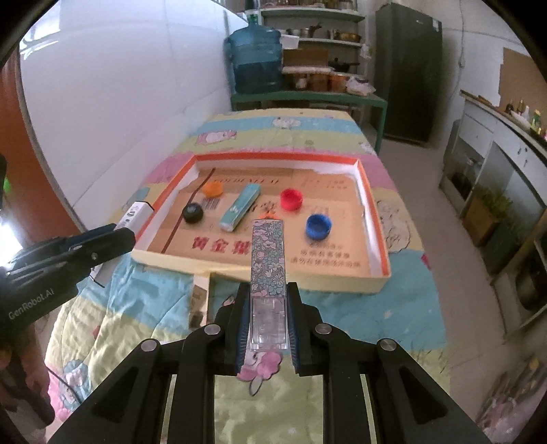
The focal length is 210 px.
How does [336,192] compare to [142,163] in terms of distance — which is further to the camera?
[142,163]

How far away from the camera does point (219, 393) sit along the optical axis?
139 mm

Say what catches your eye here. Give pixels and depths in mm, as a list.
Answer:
- orange-rimmed cardboard tray (373, 212): 238 mm
- floral-print box (268, 270): 117 mm
- cartoon-print quilt (342, 314): 183 mm

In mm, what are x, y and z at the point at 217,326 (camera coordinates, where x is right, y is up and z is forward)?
(-20, -36, 75)

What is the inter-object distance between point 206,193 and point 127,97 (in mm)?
296

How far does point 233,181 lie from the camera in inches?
13.28

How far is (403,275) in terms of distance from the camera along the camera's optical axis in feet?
0.668

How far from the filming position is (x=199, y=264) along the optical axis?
0.655 ft

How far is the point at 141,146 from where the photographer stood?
37.1cm

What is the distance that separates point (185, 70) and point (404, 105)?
1940mm

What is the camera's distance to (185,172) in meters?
0.339

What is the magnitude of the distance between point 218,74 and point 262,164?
2.337 feet

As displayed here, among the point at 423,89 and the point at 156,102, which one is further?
the point at 423,89

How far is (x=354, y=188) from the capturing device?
0.303 metres

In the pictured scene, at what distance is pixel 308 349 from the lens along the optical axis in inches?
2.59

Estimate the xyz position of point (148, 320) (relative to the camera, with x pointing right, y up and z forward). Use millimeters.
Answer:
(-130, -93, 186)

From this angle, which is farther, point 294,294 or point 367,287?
point 367,287

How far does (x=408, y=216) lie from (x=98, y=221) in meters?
0.508
